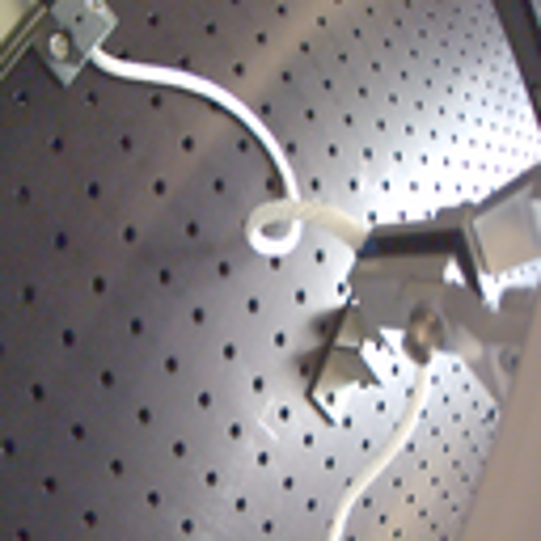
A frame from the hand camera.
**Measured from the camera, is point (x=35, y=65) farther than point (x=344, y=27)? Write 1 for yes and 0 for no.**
0

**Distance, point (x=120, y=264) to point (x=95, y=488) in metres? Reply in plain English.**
~0.086 m

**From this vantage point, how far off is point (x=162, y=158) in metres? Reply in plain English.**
It's 0.224 m away.

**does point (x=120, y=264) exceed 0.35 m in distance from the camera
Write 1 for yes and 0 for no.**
0

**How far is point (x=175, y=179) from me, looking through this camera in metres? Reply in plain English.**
Estimated at 0.228 m.

